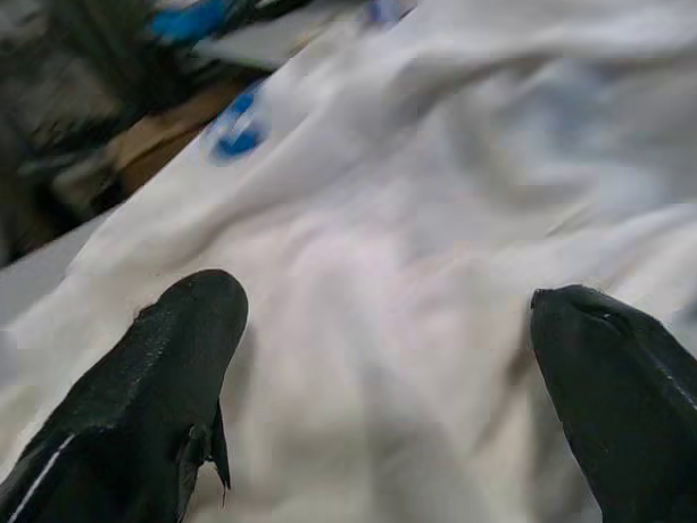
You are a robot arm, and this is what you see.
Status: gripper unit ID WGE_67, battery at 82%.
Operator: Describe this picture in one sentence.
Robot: Two dark gripper fingers are open over a rumpled white cloth with a blue mark near its edge, with a blurry, cluttered background at the upper left.
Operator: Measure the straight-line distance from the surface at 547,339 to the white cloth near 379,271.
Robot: It comes to 0.047 m.
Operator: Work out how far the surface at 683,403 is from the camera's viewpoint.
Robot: The camera is 0.062 m from the surface at 683,403.
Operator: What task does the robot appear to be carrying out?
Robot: It seems to be handling or getting ready to grasp a piece of fabric.
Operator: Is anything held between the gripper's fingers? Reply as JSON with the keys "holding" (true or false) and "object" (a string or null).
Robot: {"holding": false, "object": null}
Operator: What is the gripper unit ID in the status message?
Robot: WGE_67
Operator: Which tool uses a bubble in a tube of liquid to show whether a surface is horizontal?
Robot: A spirit level
